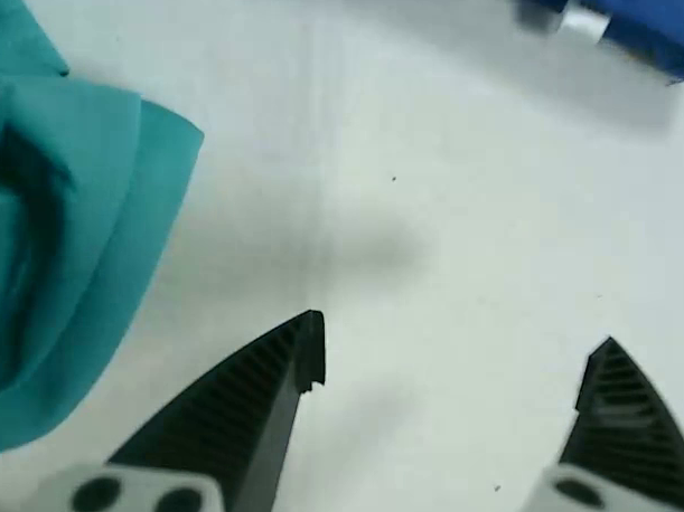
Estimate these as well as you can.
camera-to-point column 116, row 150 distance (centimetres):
11.8
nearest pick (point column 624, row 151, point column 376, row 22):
point column 376, row 22
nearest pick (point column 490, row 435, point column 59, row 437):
point column 59, row 437
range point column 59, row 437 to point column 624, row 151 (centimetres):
18.6
